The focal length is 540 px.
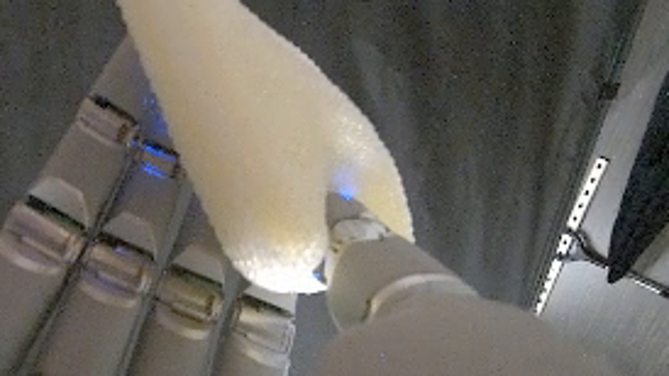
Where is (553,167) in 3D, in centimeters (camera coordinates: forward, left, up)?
(113.6, -36.8, 2.0)

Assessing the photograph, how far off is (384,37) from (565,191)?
1.692 ft

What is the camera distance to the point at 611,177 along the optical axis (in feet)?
3.661

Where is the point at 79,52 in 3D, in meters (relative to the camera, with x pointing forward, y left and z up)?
(0.620, 0.297, 0.150)

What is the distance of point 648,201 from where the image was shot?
1117 mm

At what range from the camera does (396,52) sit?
87.5 cm

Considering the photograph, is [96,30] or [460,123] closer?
[96,30]

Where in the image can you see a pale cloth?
(235,101)

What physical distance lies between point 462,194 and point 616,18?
0.328 metres

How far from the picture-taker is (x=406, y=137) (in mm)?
944

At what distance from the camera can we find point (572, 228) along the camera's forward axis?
3.844 ft

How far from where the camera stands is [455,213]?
1067 mm

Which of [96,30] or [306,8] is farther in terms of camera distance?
[306,8]

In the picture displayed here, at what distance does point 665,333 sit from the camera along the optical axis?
120.3 centimetres

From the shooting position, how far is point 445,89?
95.0cm

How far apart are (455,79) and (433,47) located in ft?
0.225

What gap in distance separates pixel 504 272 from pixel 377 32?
0.559 m

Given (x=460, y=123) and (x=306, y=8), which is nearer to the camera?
(x=306, y=8)
